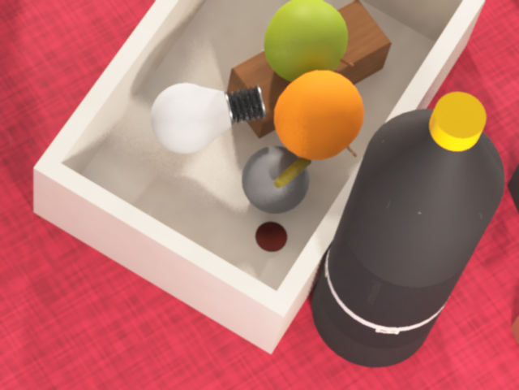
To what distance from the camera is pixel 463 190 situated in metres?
1.114

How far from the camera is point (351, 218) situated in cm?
119.1

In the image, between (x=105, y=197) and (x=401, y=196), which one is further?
(x=105, y=197)

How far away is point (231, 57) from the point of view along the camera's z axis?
143.2 centimetres

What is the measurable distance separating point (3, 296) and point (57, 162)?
109 mm

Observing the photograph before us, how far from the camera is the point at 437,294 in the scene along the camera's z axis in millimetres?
1228

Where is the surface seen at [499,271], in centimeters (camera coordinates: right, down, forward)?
(17.6, 5.6, 138.6)

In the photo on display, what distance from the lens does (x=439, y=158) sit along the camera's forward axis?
3.603ft

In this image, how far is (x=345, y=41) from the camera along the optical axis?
134.8 cm

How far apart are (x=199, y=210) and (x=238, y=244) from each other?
38 millimetres

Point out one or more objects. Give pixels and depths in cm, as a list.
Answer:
- bottle [408, 231]: 113.3 cm
- coin [271, 236]: 137.2 cm

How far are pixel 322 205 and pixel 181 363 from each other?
16.1cm

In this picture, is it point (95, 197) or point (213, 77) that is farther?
point (213, 77)

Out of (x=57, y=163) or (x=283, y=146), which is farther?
(x=283, y=146)

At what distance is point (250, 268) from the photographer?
1.362m

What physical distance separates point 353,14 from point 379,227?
301mm

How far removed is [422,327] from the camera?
1286 mm

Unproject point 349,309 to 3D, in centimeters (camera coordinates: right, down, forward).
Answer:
(6.0, 7.7, 127.2)
